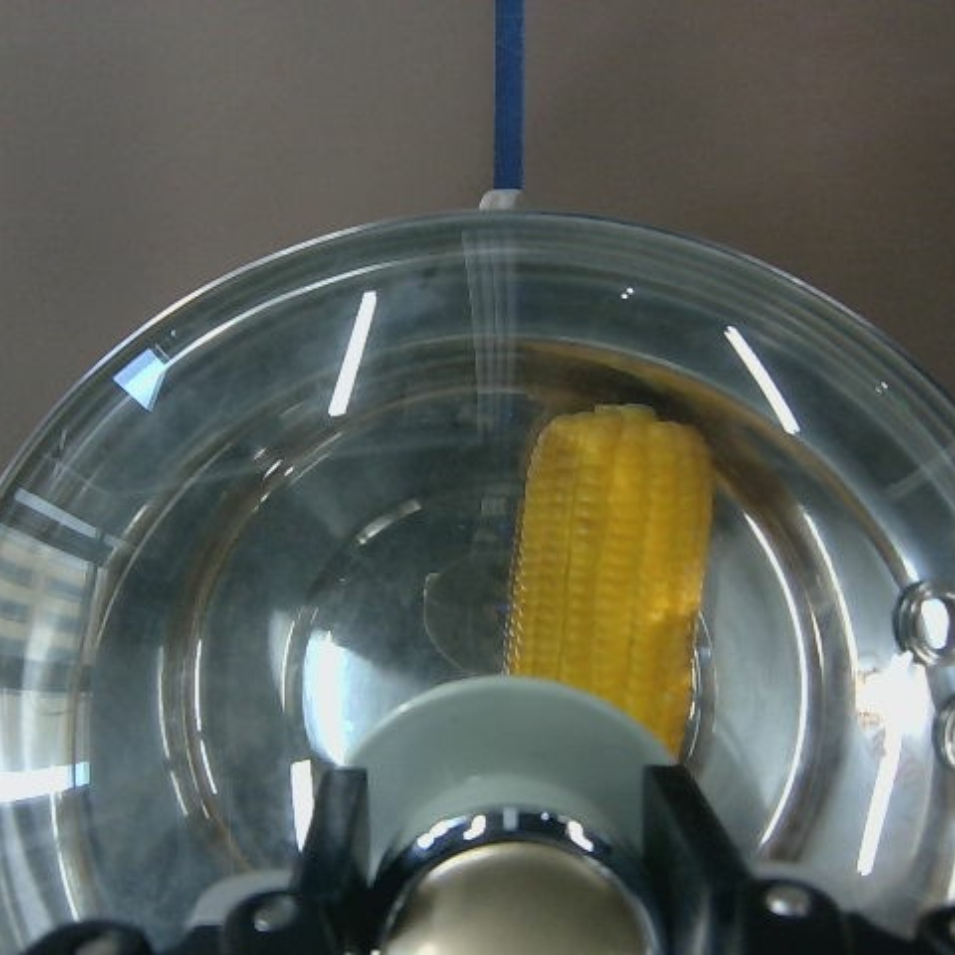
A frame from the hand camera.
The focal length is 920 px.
1. Do I correct left or right to get aligned with the pot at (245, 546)?
Left
2. do i go right to grab the corn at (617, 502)? Yes or no?
Yes
3. Robot, how far forward along the gripper's axis is the corn from your fingertips?
75 mm
4. tcp to the pot along the approach axis, how far
93 mm
5. Which way, up or down in its own camera frame, should the end effector shift to point directly at the pot?
Up
